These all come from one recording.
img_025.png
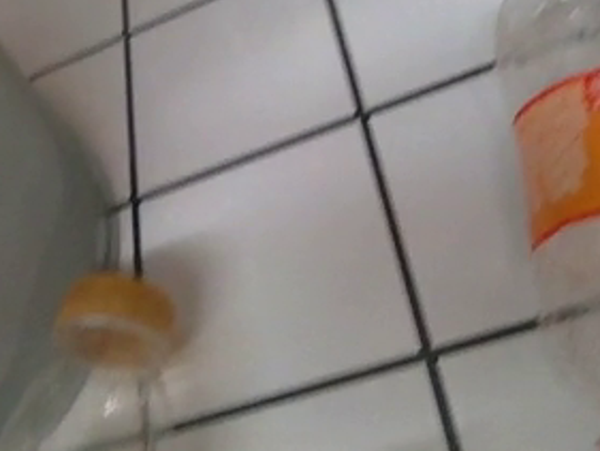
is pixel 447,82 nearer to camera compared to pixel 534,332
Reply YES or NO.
NO
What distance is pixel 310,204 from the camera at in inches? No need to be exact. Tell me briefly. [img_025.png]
The camera sees pixel 310,204 at a depth of 12 inches.
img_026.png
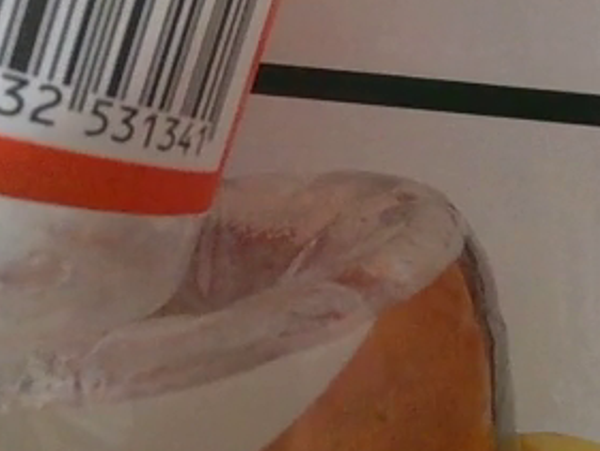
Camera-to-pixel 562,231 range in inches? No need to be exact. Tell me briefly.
Pixel 562,231 lies at roughly 4 inches from the camera.
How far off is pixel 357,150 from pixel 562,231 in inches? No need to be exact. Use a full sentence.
A string stretched from pixel 562,231 to pixel 357,150 would measure 1 inch.
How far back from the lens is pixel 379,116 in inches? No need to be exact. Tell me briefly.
Looking through the camera, pixel 379,116 is about 4 inches away.
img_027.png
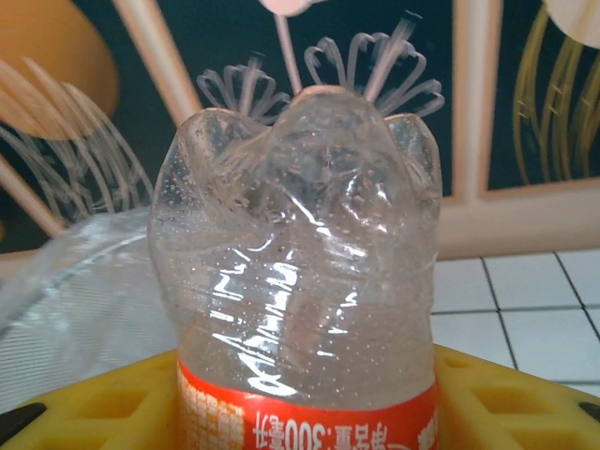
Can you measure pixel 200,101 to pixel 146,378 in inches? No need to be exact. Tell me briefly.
The distance from pixel 200,101 to pixel 146,378 is 18 inches.
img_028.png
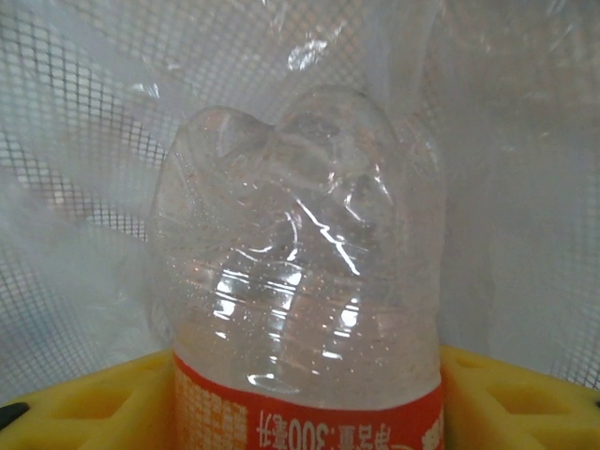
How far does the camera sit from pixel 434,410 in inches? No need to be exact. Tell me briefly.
The image puts pixel 434,410 at a depth of 3 inches.
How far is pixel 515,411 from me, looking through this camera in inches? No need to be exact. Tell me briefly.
Pixel 515,411 sits 3 inches from the camera.
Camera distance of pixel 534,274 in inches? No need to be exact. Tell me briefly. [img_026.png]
Measured from the camera, pixel 534,274 is 4 inches away.
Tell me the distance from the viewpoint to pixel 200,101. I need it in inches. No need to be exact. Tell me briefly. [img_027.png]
The camera sees pixel 200,101 at a depth of 19 inches.
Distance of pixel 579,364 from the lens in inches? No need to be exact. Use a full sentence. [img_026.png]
From where the picture was taken, pixel 579,364 is about 5 inches away.
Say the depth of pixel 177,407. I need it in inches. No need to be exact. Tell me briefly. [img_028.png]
From the lens, pixel 177,407 is about 3 inches away.
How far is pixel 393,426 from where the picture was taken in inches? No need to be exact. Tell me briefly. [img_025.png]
Looking through the camera, pixel 393,426 is about 10 inches away.
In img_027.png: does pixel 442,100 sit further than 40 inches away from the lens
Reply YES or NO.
NO
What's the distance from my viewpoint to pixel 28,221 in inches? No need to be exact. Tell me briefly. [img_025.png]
Pixel 28,221 appears at a camera distance of 11 inches.
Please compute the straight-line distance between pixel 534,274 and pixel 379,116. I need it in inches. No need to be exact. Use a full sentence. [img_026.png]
A string stretched from pixel 534,274 to pixel 379,116 would measure 1 inch.
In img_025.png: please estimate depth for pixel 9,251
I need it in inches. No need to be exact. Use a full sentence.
As far as I can tell, pixel 9,251 is 11 inches from the camera.
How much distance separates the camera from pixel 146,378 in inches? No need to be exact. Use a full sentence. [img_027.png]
Relative to the camera, pixel 146,378 sits at a depth of 3 inches.
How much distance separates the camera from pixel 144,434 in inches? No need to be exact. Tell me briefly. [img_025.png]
Pixel 144,434 appears at a camera distance of 11 inches.
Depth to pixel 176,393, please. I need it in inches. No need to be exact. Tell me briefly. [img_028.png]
The scene depth at pixel 176,393 is 3 inches.
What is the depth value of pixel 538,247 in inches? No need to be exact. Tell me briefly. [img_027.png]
Pixel 538,247 has a depth from the camera of 22 inches.
